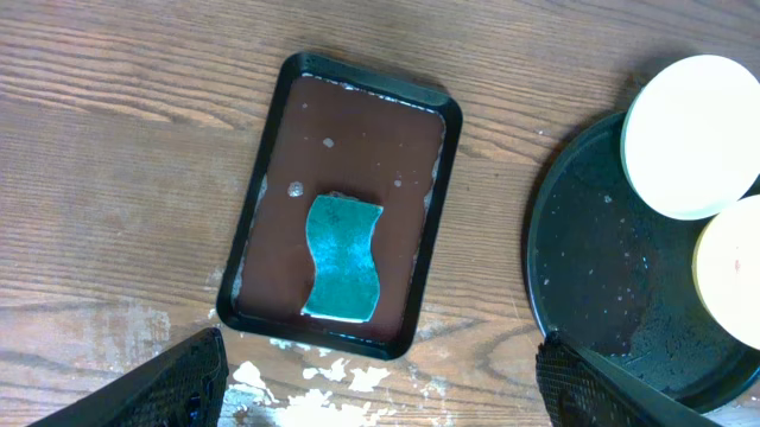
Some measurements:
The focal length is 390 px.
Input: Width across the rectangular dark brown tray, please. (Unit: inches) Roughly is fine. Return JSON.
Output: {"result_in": 8}
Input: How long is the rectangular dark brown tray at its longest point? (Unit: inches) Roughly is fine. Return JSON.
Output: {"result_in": 11}
